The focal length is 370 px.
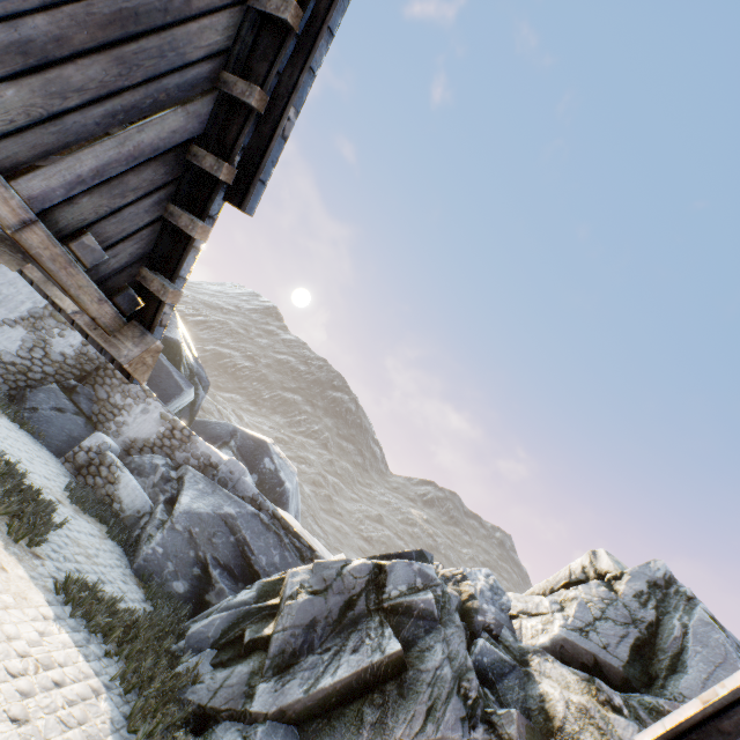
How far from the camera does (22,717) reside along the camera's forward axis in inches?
145

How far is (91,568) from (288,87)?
8.86 meters

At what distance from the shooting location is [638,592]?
272 inches

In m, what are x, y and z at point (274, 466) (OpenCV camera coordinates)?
(-5.44, 5.50, 21.09)

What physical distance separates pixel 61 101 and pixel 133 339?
47.2 inches

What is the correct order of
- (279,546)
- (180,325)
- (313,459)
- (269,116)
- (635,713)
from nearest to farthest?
(269,116), (635,713), (279,546), (180,325), (313,459)

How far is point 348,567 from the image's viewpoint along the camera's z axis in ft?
24.2

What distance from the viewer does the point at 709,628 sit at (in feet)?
20.2

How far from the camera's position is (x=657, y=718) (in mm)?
5051

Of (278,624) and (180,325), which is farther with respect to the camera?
(180,325)

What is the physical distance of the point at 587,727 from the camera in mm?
4992

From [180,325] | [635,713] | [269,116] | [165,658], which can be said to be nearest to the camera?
[269,116]

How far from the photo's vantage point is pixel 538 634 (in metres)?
6.59

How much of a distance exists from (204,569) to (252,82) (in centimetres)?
1018

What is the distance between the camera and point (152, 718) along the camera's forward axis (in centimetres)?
473

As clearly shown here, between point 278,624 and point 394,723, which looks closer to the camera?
point 394,723

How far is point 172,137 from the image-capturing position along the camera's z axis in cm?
195

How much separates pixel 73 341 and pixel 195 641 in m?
9.86

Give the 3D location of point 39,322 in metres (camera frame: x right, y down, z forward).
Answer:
(-9.45, -1.37, 10.59)

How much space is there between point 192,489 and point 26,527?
395cm

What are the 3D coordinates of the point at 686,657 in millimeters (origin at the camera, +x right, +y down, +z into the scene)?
(4971, 4517, 5816)

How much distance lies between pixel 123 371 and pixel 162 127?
1473mm

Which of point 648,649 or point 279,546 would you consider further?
point 279,546
